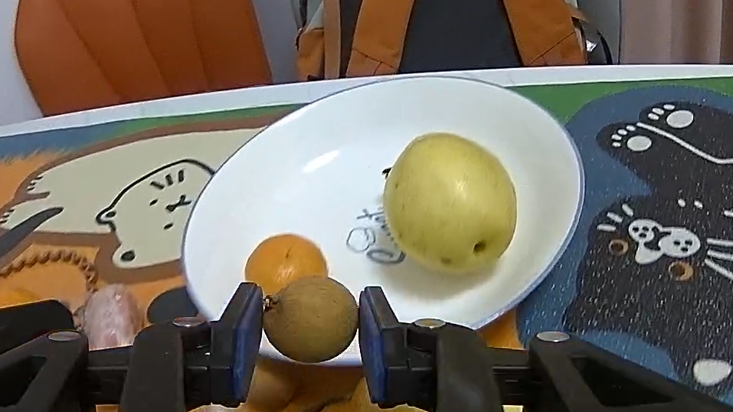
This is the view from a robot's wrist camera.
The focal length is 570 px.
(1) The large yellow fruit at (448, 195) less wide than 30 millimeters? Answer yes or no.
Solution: No
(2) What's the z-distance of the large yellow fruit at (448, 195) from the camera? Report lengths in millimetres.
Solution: 240
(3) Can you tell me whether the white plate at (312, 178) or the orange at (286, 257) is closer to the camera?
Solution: orange
